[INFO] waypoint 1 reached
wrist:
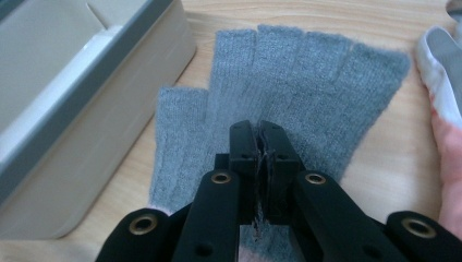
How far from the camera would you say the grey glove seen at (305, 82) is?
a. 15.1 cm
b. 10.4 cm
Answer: b
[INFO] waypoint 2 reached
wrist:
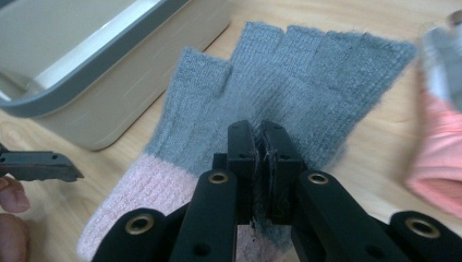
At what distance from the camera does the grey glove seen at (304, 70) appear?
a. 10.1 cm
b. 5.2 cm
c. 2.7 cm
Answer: a
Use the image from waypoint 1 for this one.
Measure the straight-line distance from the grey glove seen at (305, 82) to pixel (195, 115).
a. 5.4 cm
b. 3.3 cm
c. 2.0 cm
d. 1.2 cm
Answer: a
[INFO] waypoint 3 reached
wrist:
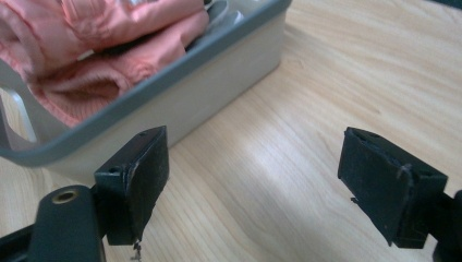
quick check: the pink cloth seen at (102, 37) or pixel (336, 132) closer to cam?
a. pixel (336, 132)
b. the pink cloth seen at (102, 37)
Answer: b
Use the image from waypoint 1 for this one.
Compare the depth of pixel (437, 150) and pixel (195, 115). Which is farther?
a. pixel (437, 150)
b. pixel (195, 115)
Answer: a
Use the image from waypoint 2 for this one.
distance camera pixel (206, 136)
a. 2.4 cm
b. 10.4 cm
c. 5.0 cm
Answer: b
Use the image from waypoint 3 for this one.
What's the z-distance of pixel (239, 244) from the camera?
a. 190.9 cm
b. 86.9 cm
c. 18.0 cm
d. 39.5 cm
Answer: c
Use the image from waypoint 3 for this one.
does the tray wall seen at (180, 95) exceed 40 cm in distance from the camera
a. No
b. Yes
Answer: a
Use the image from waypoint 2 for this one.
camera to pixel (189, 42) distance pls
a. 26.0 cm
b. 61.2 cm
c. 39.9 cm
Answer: a
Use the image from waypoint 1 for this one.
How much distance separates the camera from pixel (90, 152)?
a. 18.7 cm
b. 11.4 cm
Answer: a
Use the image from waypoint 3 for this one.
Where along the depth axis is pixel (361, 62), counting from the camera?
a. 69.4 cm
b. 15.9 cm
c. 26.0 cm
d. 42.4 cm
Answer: c
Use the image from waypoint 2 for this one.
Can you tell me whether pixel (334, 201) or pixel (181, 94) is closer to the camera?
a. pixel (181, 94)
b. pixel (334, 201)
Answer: b
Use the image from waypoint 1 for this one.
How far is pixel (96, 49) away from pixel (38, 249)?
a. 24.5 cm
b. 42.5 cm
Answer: a
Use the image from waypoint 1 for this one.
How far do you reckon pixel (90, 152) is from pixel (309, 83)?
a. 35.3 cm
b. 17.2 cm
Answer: b
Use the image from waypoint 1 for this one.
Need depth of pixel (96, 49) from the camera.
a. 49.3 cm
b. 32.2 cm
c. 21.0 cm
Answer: b
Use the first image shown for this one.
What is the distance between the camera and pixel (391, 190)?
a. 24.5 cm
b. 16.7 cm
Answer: b
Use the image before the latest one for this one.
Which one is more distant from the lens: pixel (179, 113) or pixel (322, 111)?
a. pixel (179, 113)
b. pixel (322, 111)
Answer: a
